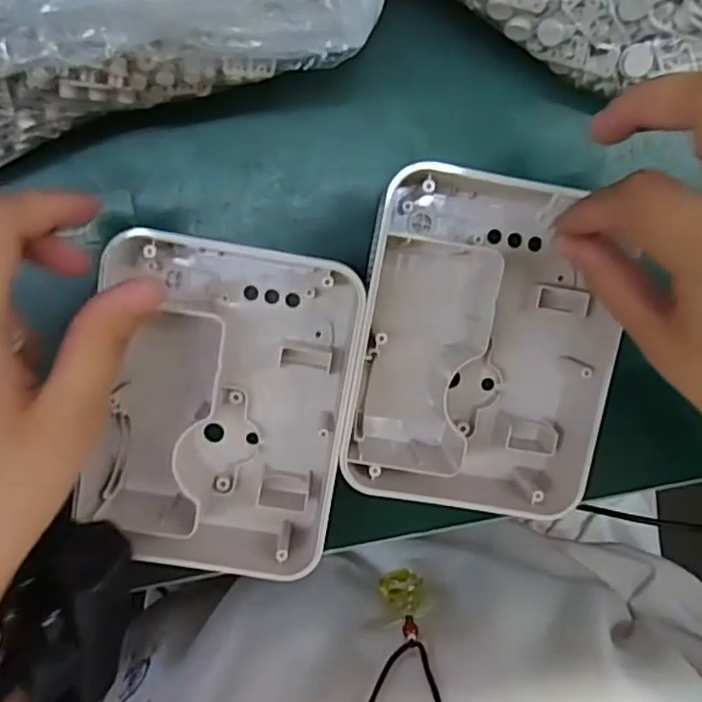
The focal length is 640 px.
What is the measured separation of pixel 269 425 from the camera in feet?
0.917

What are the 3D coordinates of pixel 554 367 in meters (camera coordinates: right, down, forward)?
(0.090, 0.007, 0.282)

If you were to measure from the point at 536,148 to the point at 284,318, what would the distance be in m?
0.126

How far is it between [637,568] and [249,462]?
19.9cm

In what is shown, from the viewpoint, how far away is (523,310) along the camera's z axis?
0.278 metres

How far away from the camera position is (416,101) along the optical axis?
0.873 ft

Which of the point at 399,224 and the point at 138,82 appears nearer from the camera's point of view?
the point at 138,82

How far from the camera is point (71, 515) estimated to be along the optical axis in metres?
0.245

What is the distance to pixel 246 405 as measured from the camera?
27.5 centimetres

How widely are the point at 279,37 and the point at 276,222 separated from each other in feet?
0.298

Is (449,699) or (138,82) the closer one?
(449,699)

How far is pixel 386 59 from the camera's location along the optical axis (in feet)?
0.868

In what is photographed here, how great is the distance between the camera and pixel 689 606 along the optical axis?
1.007ft

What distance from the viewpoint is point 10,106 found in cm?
22.0

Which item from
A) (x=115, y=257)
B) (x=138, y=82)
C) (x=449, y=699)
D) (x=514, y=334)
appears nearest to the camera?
(x=449, y=699)

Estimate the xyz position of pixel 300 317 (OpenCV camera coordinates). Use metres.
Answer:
(-0.022, -0.014, 0.275)

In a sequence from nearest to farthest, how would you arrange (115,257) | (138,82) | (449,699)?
(449,699) → (138,82) → (115,257)

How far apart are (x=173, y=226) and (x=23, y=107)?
0.231 feet

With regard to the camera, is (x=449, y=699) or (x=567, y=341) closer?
(x=449, y=699)

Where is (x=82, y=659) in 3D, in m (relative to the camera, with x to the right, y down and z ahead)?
(-0.095, 0.108, 0.225)

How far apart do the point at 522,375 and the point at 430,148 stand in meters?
0.106

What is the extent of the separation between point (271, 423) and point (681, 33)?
0.715 ft

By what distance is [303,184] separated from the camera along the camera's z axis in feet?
0.897
